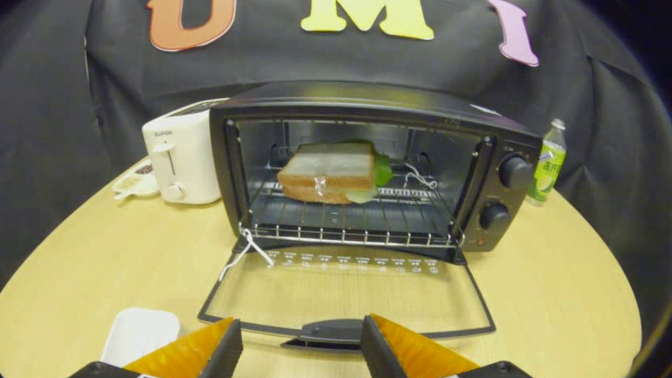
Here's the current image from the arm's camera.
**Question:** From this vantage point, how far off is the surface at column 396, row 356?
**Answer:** around 0.090m

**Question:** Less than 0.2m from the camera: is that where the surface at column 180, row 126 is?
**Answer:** no

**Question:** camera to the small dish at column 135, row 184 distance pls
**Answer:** around 0.421m

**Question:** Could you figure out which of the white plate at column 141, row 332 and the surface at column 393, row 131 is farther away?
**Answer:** the surface at column 393, row 131

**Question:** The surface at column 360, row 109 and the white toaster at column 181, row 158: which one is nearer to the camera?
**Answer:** the surface at column 360, row 109

